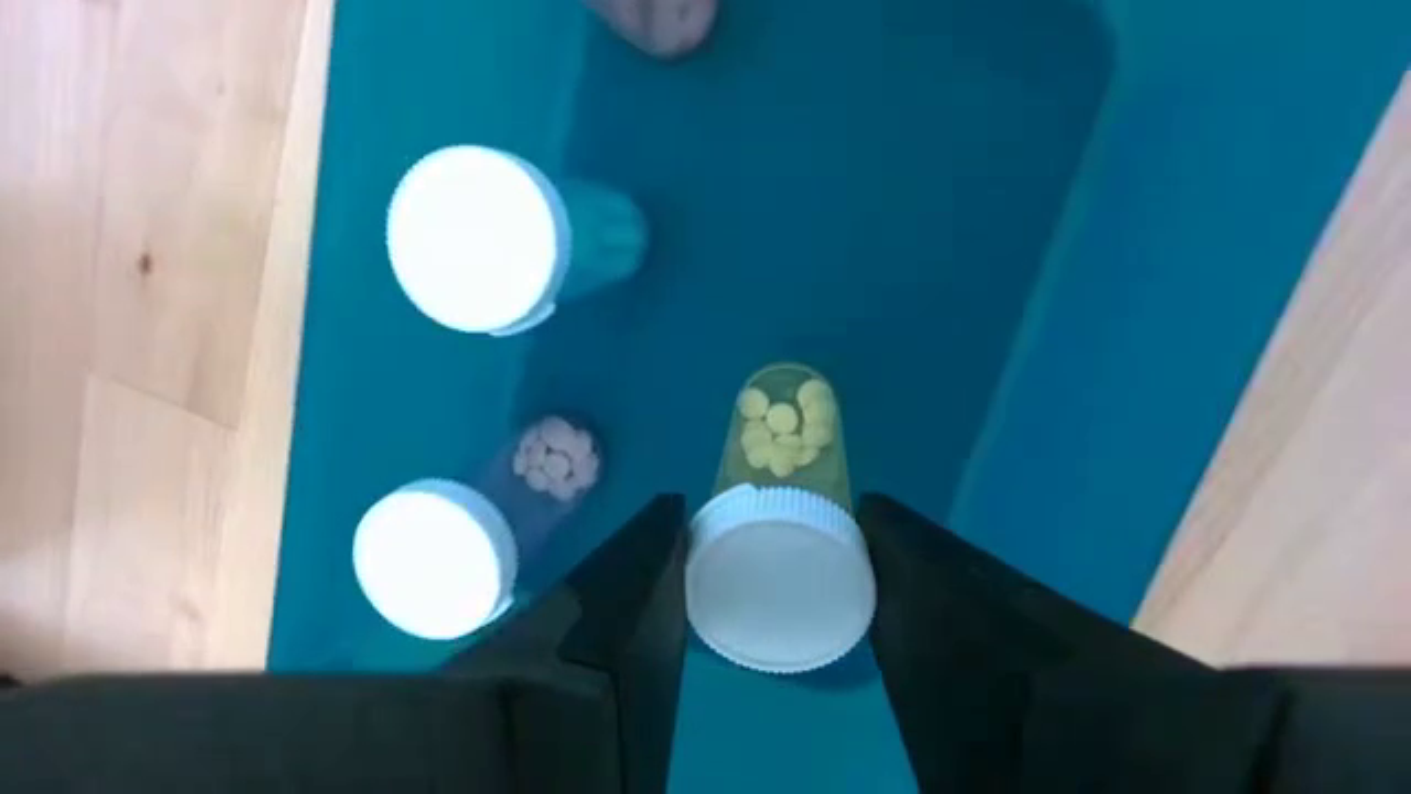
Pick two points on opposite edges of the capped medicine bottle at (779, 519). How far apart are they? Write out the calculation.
Real span: about 2.2 cm
Edges: (693, 519), (854, 519)
Span in pixels = 854 - 693 = 161 px
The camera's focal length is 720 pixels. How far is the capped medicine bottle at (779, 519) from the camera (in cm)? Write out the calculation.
Distance from the camera = focal length * real span / span in pixels = 720 * 2.2 / 161 = 9.8 cm
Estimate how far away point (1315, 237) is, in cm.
8.1
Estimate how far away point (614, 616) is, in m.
0.068
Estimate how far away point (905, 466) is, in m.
0.162
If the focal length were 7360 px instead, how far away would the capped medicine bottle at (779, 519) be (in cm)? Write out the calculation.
Distance from the camera = focal length * real span / span in pixels = 7360 * 2.2 / 161 = 100.6 cm
